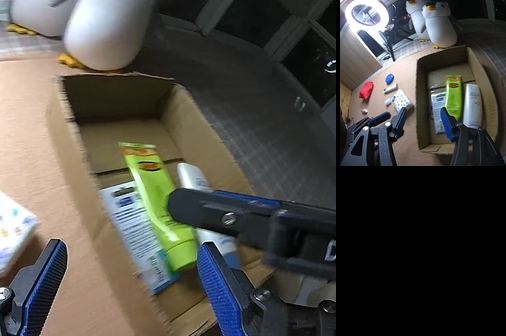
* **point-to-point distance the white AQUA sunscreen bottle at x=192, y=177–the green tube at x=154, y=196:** 2.1 inches
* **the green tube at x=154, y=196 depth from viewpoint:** 9.8 inches
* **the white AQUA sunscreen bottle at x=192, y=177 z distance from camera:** 11.0 inches
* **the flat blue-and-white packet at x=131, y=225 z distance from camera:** 8.8 inches
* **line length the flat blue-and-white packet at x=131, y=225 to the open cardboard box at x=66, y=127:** 4.2 inches
